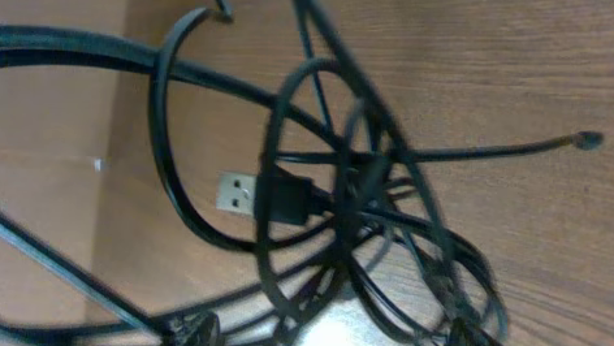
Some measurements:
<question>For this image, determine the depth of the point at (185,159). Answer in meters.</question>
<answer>0.611 m</answer>
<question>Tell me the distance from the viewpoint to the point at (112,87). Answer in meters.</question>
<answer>0.810 m</answer>
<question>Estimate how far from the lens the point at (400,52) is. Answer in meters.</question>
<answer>0.367 m</answer>
